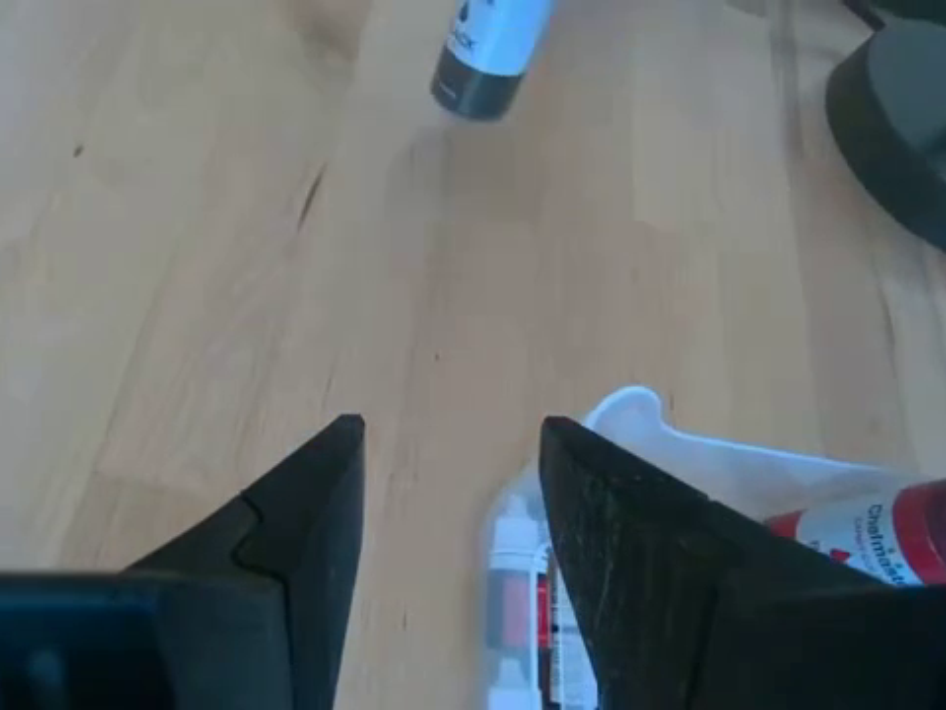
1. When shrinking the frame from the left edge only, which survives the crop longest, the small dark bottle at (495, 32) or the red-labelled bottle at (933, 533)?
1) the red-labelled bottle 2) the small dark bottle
1)
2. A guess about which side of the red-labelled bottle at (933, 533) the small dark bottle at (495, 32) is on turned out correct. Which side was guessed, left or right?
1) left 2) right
1)
